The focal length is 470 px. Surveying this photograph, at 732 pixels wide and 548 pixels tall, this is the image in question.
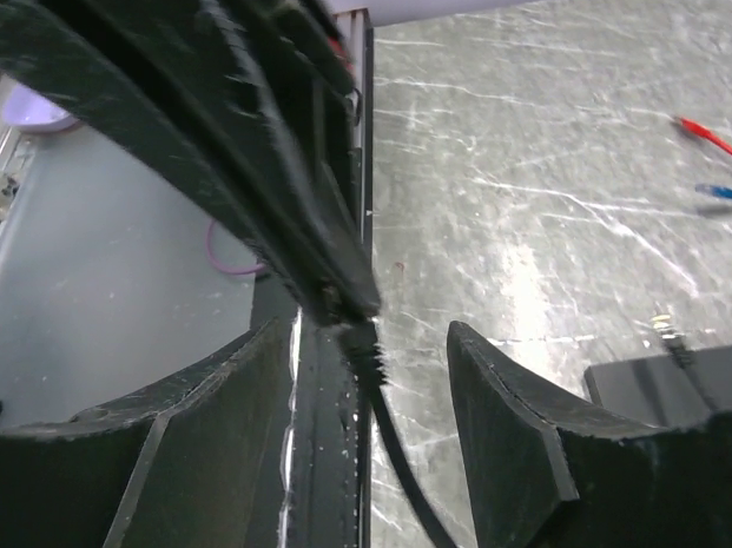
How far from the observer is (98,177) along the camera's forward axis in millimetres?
658

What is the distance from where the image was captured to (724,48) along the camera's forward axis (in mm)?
548

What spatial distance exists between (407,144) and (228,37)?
1.605 ft

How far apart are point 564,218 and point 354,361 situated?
1.332 feet

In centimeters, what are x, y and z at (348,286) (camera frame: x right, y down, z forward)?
(-0.6, 0.4, 15.0)

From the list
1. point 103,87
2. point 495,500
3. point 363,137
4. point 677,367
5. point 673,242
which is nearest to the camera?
point 495,500

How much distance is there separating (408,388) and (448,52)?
46.9cm

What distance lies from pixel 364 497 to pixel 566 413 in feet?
1.216

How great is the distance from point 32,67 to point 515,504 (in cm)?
13.2

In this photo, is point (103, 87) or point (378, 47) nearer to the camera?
point (103, 87)

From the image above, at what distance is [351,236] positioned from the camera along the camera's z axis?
0.531 ft

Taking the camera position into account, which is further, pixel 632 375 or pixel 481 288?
pixel 481 288

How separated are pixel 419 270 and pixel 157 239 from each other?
1.083 ft

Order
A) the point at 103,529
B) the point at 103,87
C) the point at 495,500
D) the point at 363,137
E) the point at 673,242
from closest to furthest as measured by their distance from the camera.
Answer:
the point at 103,529 → the point at 495,500 → the point at 103,87 → the point at 673,242 → the point at 363,137

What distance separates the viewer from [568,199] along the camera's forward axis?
496mm

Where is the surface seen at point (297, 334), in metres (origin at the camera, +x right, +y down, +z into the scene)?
(-0.070, 0.062, 0.483)

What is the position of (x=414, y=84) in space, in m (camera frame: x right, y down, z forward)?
(0.065, -0.256, 0.623)

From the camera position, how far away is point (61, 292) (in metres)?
0.575

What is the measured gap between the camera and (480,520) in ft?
0.328

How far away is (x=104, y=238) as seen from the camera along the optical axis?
23.67 inches

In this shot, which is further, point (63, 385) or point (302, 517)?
point (63, 385)

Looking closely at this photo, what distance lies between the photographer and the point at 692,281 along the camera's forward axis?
430 millimetres

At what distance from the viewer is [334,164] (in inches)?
6.75
